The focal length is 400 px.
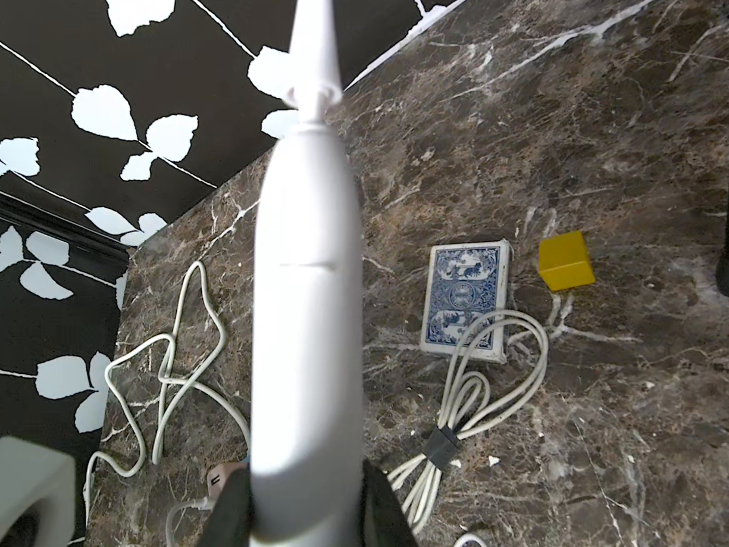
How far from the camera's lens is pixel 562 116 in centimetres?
37.5

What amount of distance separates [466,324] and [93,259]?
0.792 metres

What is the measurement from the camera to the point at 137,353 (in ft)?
2.132

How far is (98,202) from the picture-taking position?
0.686 meters

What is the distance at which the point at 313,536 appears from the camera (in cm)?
7.1

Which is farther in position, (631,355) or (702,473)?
(631,355)

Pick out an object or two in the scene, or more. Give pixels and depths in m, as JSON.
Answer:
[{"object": "toothbrush", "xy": [305, 271], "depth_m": 0.069}]

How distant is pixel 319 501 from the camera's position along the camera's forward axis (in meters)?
0.071

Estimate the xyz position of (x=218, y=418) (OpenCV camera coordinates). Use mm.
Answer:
(-190, 173, 496)

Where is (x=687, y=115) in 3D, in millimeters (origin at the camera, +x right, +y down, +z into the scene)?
(229, -108, 326)

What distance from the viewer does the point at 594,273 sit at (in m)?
0.327

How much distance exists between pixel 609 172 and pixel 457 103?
0.164 metres

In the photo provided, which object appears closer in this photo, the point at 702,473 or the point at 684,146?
the point at 702,473

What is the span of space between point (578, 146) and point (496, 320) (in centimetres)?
15.5

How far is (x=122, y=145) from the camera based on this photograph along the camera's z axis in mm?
593

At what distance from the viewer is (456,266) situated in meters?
0.364

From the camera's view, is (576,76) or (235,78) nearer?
(576,76)

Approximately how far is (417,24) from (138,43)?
36.5 centimetres
